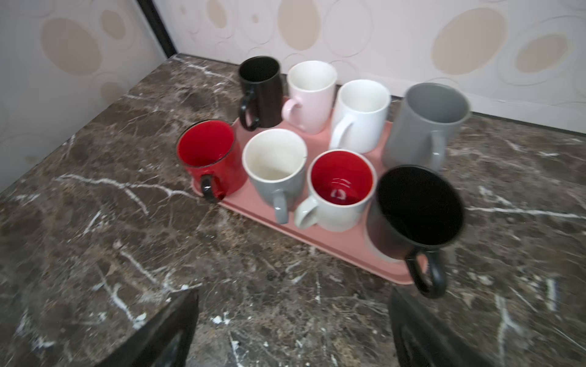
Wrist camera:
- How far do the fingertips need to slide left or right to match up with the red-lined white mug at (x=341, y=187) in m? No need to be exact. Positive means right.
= 0.08
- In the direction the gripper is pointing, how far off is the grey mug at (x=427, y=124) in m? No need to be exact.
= 0.19
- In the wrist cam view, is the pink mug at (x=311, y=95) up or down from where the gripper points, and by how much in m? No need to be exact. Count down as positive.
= -0.05
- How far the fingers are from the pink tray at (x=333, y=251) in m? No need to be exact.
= 0.21
